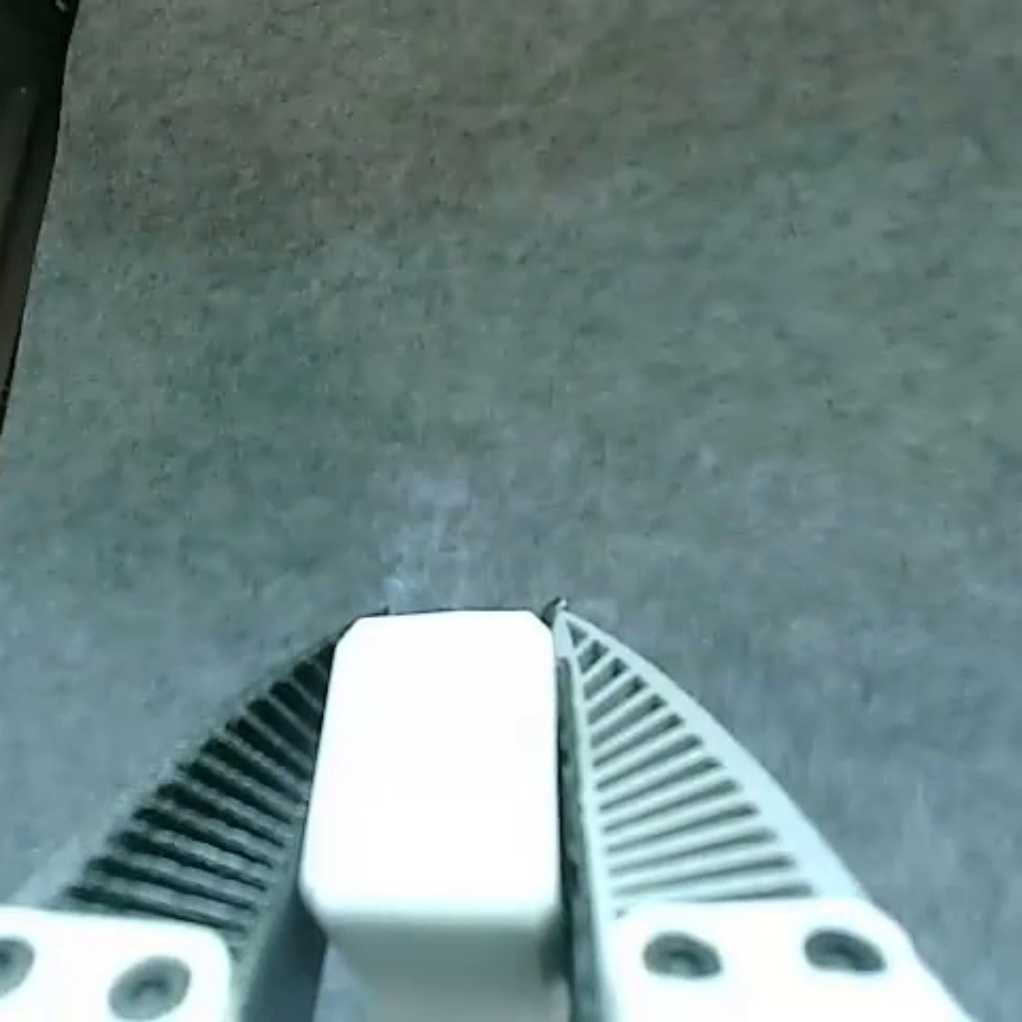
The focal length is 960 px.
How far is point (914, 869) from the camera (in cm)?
24.7
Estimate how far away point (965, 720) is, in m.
0.249
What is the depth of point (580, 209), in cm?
33.1
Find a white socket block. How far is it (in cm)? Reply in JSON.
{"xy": [431, 867], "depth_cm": 9.1}
